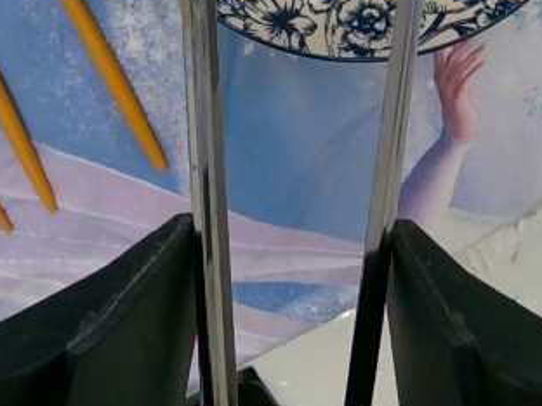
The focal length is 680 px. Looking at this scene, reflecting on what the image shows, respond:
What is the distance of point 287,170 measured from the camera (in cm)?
31.5

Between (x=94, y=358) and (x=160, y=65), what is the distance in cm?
22.8

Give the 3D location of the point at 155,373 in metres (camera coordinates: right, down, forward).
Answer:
(-0.018, 0.027, 0.112)

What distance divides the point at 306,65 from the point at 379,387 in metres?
0.18

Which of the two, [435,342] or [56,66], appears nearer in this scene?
[435,342]

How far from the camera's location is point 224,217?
31.5 cm

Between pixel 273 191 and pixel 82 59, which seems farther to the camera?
pixel 273 191

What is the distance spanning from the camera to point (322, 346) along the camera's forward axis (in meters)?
0.35

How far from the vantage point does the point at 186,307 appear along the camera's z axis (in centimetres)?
13.5

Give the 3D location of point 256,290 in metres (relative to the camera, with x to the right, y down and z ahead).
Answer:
(-0.007, 0.042, 0.335)

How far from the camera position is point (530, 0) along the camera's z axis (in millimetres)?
291

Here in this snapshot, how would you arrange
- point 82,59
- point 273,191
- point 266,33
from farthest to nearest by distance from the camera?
point 273,191 → point 82,59 → point 266,33

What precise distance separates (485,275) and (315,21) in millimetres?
157

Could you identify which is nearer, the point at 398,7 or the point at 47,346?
the point at 47,346

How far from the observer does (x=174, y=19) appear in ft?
0.95

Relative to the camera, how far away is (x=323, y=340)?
13.72 inches

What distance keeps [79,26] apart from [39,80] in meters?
0.03

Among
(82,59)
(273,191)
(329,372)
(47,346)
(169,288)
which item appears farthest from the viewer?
(329,372)

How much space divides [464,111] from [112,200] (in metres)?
0.17

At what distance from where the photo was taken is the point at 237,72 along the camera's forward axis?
0.977 ft

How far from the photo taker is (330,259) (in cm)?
33.1

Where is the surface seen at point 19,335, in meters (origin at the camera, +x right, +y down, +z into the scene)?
(-0.030, 0.016, 0.086)

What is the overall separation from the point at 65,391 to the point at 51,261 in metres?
0.27
